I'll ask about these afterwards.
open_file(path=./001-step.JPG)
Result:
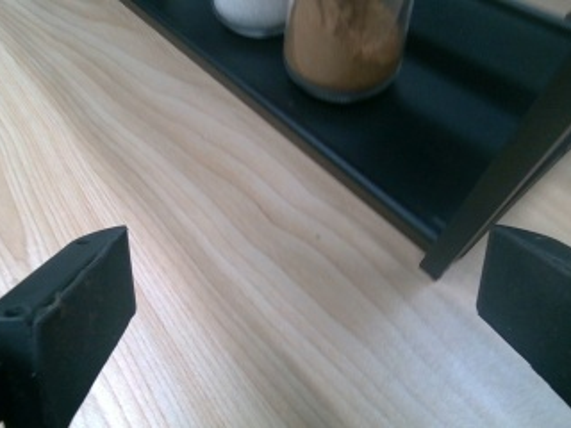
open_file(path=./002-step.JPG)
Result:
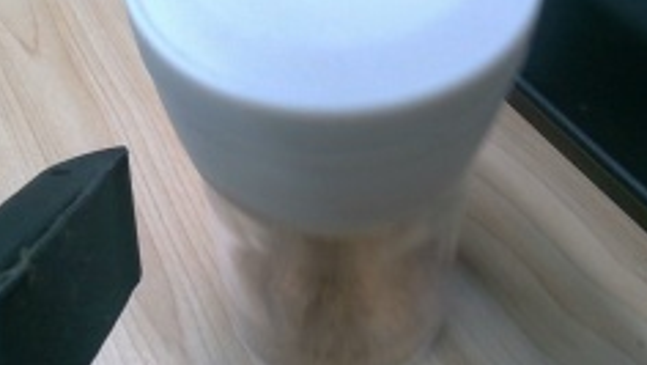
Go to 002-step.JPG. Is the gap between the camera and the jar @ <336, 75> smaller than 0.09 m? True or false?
True
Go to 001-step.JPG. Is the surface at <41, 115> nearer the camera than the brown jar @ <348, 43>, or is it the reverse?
brown jar @ <348, 43>
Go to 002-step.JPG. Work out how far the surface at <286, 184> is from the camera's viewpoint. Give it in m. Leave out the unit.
0.078
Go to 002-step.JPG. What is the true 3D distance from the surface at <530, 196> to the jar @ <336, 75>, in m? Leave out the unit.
0.161
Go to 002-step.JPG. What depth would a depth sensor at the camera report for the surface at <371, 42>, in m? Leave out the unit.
0.069
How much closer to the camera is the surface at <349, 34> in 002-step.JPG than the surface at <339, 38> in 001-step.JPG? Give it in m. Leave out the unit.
0.120
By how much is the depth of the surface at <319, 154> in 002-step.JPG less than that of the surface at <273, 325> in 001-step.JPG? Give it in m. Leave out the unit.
0.094
